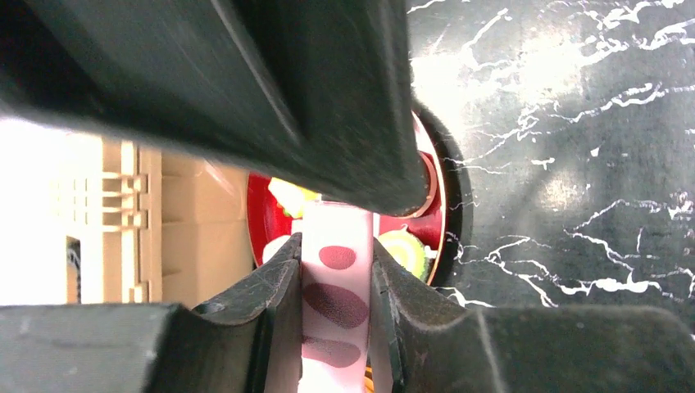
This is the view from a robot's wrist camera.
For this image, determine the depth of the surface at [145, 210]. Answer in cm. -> 38.3
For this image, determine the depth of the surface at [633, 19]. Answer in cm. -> 24.4
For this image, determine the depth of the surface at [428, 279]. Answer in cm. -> 32.2
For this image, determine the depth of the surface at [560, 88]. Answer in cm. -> 27.4
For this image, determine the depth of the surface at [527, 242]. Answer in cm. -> 29.1
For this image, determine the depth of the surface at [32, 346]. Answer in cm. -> 3.1
